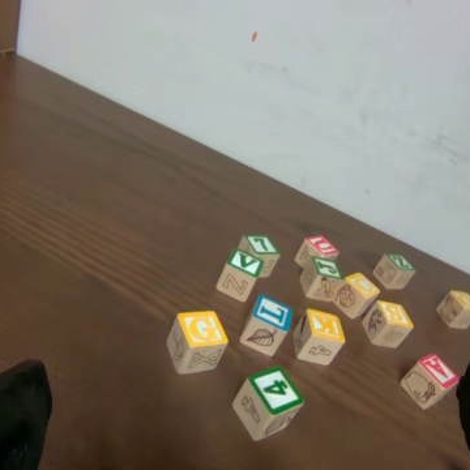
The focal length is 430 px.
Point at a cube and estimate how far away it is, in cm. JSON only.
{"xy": [269, 398], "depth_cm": 26.6}
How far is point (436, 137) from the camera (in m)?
0.551
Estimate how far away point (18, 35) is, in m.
0.643
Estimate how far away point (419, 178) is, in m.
0.579
